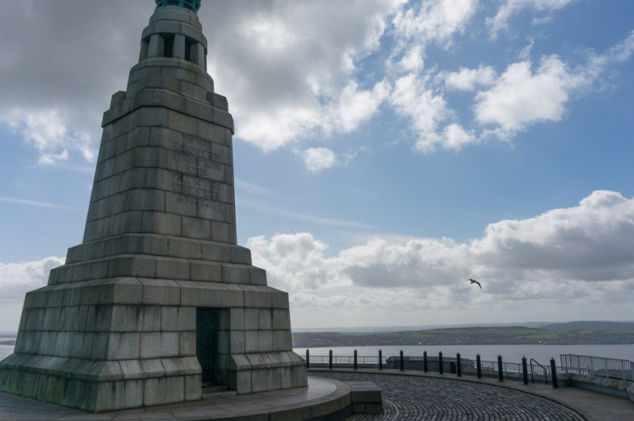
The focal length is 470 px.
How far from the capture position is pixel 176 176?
603 inches

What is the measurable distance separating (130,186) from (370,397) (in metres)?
9.69

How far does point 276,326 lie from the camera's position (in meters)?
15.4

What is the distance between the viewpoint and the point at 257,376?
46.0 feet

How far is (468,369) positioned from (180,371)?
1692 centimetres

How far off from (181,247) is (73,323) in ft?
11.4

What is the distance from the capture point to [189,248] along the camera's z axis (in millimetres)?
14697

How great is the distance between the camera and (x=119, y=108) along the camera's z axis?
1671cm

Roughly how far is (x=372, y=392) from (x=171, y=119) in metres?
10.7

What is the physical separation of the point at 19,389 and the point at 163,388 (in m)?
4.95

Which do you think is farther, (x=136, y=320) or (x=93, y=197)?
(x=93, y=197)

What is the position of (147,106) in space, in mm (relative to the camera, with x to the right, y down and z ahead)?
(-5601, -3436, 15680)

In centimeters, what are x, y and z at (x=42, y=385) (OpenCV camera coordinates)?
(-736, 470, 1292)

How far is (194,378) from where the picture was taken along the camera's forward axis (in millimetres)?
12687

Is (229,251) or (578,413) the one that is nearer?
(578,413)

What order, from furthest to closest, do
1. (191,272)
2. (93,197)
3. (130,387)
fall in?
(93,197), (191,272), (130,387)

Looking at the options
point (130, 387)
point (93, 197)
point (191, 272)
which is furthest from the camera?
point (93, 197)

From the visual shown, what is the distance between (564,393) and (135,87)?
1848 cm

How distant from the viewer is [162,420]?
9.77 meters

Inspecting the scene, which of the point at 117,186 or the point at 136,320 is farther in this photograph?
the point at 117,186

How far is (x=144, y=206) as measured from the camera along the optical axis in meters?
14.6

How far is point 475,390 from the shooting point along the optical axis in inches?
696

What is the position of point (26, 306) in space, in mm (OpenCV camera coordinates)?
(-9465, 3135, 15708)
